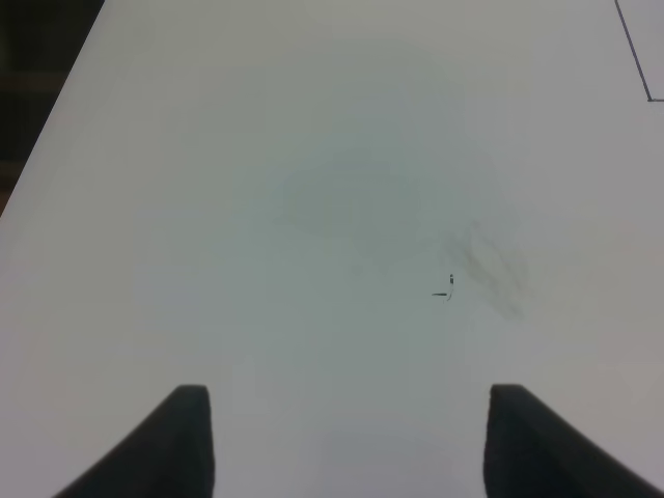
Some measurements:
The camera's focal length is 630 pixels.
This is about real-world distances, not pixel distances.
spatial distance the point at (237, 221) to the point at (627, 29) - 41.9 centimetres
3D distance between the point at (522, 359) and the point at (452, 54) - 31.4 centimetres
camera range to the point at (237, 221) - 47.0 centimetres
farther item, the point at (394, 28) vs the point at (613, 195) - the point at (394, 28)
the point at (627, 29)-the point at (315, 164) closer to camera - the point at (315, 164)
